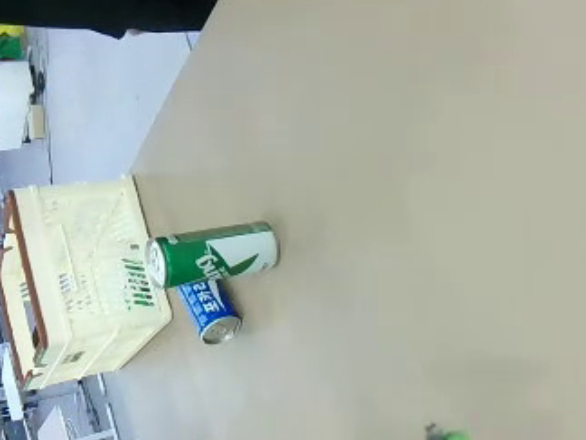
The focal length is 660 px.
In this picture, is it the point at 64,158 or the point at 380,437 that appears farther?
the point at 64,158

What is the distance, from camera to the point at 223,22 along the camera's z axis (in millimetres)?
742

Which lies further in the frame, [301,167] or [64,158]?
[64,158]

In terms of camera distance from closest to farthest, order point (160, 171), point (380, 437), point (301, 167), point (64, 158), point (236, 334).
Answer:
point (380, 437) < point (301, 167) < point (236, 334) < point (160, 171) < point (64, 158)

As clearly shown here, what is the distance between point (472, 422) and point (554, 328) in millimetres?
112

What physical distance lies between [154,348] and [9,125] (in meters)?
4.334

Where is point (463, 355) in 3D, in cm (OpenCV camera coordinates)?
(13.0, 10.0, 47.5)

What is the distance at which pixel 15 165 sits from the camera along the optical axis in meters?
5.361

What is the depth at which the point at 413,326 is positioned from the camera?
0.521 metres

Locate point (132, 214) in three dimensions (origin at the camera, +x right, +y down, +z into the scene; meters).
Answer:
(-0.245, -0.010, 0.986)

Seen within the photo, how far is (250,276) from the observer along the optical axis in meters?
0.749

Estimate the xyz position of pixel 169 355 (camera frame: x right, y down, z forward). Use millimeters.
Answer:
(-199, 216, 1021)

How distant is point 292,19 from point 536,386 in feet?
1.326

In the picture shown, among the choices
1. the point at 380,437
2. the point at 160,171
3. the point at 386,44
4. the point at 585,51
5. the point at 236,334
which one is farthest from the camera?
the point at 160,171

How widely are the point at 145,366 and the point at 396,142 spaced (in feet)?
2.529

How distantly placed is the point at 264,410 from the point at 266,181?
0.272 meters

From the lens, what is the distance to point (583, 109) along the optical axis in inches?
14.45

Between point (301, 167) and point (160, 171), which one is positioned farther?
point (160, 171)

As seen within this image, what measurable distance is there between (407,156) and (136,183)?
2.096 ft

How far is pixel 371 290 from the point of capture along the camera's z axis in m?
0.561

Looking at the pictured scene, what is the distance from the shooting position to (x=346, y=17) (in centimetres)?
54.9

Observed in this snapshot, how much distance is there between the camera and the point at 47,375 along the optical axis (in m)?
0.993

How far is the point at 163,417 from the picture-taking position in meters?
1.079
